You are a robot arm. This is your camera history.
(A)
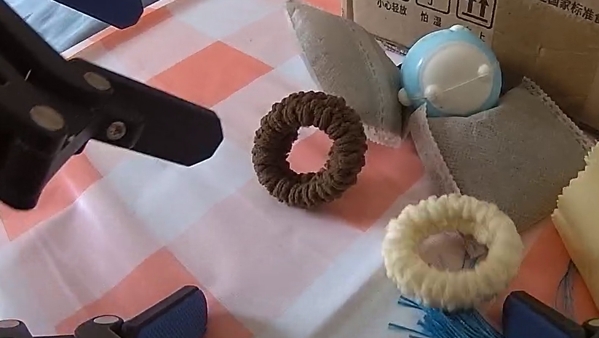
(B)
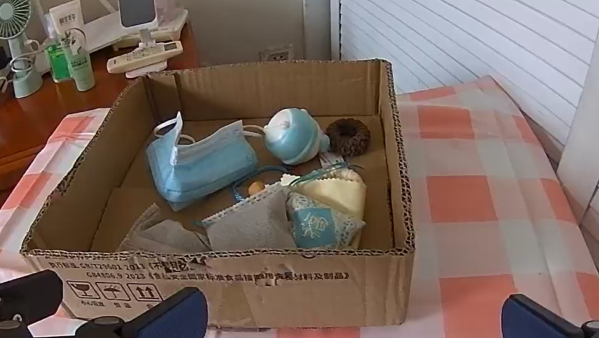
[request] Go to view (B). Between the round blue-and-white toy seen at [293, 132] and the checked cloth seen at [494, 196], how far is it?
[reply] About 177 millimetres.
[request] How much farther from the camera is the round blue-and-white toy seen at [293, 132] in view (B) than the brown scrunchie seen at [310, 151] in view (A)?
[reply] 158 millimetres.
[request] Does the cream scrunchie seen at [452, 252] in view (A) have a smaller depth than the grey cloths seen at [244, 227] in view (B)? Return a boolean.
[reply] True
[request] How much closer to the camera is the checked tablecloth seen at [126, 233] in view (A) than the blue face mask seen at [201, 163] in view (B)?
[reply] 170 millimetres.
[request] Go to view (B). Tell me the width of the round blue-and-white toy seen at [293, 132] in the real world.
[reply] About 44 millimetres.
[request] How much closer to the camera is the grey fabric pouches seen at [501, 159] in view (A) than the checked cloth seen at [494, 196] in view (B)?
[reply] 205 millimetres.
